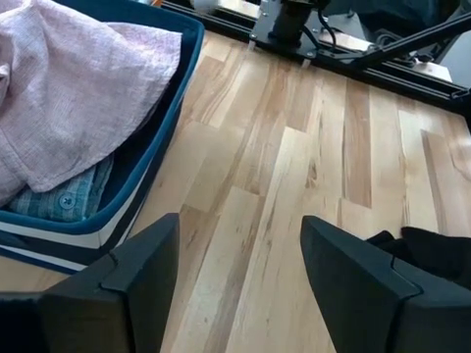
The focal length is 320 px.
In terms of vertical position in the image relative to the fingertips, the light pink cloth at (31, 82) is further up.
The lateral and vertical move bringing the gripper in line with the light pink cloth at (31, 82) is 6 inches left and 2 inches up.
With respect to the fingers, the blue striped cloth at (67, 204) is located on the left.
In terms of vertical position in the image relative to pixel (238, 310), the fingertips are further up.
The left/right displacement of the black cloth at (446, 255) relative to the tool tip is 10 inches right.
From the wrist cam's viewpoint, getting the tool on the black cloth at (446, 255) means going down.
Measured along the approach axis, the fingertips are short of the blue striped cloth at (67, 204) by 6 inches.
